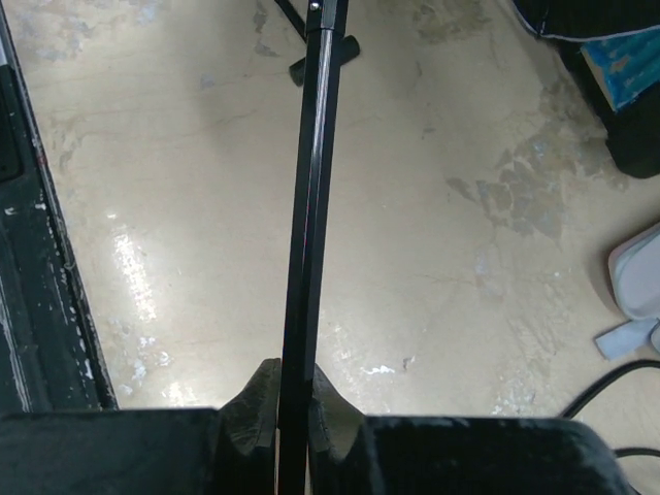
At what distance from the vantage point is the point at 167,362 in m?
0.40

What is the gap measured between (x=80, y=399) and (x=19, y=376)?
0.06 meters

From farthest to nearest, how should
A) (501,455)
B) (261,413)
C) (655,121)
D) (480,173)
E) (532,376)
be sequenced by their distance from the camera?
(480,173)
(532,376)
(655,121)
(261,413)
(501,455)

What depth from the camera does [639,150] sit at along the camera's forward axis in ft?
1.33

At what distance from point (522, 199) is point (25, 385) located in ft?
1.62

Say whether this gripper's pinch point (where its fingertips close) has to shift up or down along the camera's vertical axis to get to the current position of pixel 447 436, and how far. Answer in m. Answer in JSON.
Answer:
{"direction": "up", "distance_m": 0.024}

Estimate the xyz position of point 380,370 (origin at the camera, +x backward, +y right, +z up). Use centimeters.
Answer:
(-40.2, 4.4, -11.0)

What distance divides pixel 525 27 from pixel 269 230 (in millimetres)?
344

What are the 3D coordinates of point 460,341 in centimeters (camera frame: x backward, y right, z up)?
(-41.0, 11.6, -8.5)

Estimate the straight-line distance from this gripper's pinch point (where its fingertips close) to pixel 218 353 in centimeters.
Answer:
27.7

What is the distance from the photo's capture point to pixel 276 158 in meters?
0.44

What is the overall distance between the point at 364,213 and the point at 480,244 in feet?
0.37

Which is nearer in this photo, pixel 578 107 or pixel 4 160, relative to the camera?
pixel 4 160

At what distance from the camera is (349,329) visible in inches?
16.10

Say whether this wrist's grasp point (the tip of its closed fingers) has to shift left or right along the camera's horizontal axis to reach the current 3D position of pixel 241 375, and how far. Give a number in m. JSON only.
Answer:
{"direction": "left", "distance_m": 0.067}

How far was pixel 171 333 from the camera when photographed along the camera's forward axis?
402 millimetres

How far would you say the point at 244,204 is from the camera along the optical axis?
43.2cm

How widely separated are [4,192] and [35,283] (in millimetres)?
101

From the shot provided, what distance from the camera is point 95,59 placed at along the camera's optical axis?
1.511ft

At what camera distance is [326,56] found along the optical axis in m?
0.11

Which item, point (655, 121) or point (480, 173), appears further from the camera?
point (480, 173)

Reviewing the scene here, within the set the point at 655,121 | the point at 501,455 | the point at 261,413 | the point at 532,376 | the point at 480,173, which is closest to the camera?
the point at 501,455

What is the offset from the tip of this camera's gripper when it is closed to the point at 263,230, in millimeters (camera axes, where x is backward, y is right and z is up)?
(-281, -52, 54)

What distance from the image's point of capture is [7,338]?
38.9 cm

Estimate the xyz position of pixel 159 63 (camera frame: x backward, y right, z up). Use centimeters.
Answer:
(-46.1, -18.1, 19.5)

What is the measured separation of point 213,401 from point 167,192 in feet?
0.67

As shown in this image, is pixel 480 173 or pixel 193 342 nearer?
pixel 193 342
